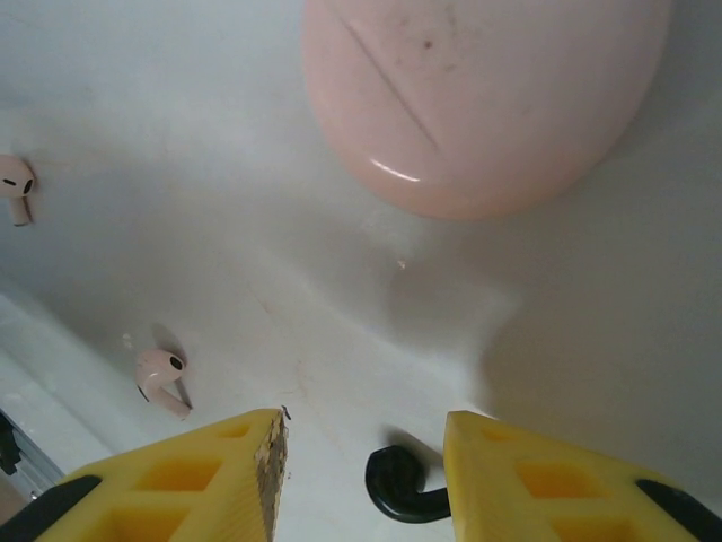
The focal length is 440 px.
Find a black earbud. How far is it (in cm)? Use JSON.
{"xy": [395, 473], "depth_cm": 11.2}
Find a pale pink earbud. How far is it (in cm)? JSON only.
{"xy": [159, 367], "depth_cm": 15.5}
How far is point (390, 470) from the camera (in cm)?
11.2
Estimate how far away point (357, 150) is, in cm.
6.9
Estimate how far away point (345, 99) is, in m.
0.066
